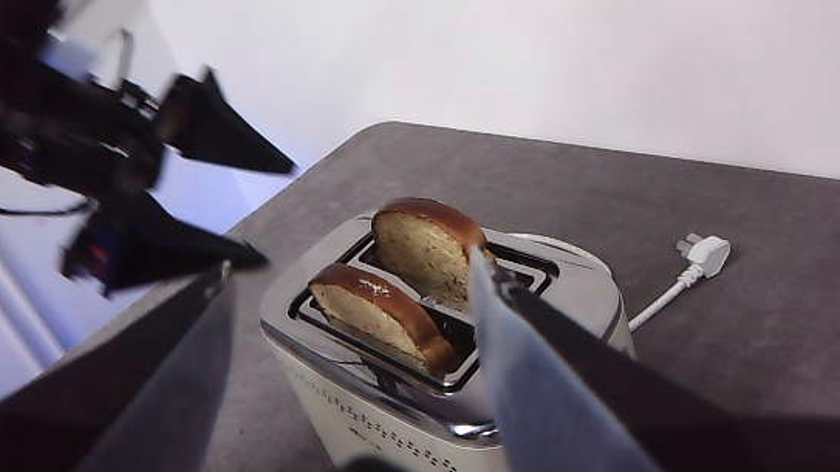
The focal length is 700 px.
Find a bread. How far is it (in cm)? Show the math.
Position in the image: (361, 302)
Opposite edges: (315, 278), (456, 355)
Size in the image = √((456 − 315)² + (355 − 278)²) = 161 px
Real size ≈ 10.1 cm
Distance from the camera = focal length × real size / size in the image = 700 × 10.1 / 161 = 43.9 cm
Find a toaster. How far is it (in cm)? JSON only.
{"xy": [370, 403], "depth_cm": 41.5}
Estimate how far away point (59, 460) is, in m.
0.065
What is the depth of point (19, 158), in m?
0.367
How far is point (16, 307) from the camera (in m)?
1.403
